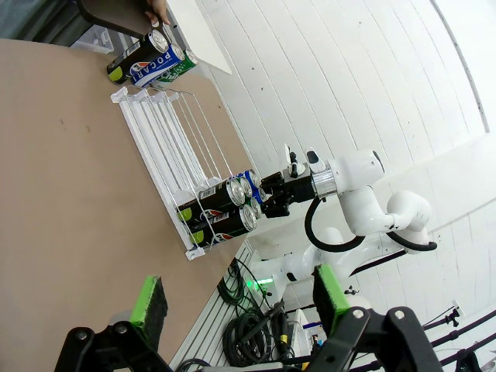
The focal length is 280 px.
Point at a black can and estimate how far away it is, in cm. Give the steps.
Position in the image: (219, 199)
Edges: (179, 217), (242, 189)
Size in the image = √((242 - 179)² + (217 - 189)²) = 69 px
Actual size ≈ 14.0 cm
Depth = focal length × actual size / size in the image = 280 × 14.0 / 69 = 56.8 cm
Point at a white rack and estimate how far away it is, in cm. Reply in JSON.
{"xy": [173, 164], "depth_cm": 62.4}
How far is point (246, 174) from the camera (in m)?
0.653
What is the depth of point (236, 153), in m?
1.076
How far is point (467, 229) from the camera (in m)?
2.001
